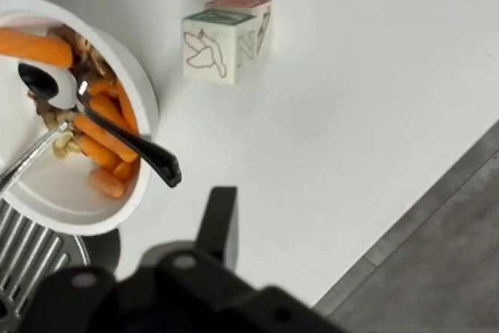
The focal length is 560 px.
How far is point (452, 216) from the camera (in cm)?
124.1
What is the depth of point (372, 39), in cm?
30.5
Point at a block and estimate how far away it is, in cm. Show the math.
Position in the image: (218, 30)
Opposite edges: (183, 41), (256, 51)
Span in pixels = √((256 - 183)² + (51 - 41)²) = 74 px
Actual span ≈ 3.9 cm
Depth = focal length · actual span / span in pixels = 560 · 3.9 / 74 = 29.5 cm
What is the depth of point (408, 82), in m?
0.306
